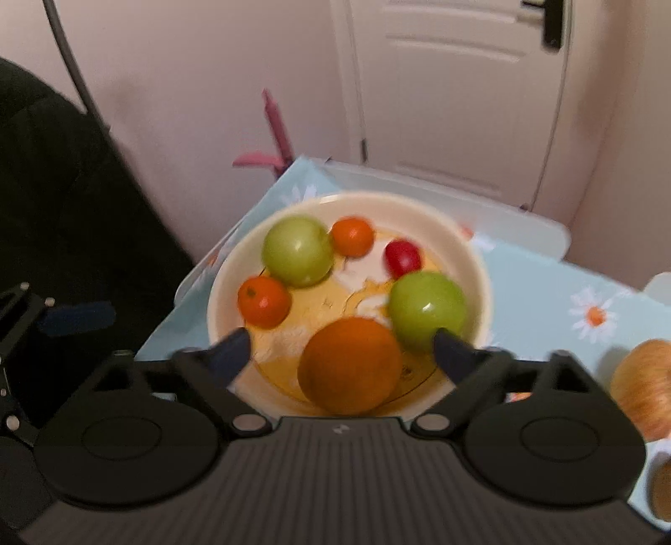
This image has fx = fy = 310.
Looking at this photo, what's the depth of the spot at pixel x=91, y=238?
=> 36.2 cm.
How far from the camera would you say the spot at pixel x=290, y=399 is?
=> 18.3 cm.
With the spot at pixel x=348, y=212 as zero, what's the depth of the spot at pixel x=228, y=169?
=> 52.5 cm.
Verify: the spot at pixel x=539, y=36 has smaller depth from the camera than the spot at pixel x=359, y=171. Yes or no?
=> No.
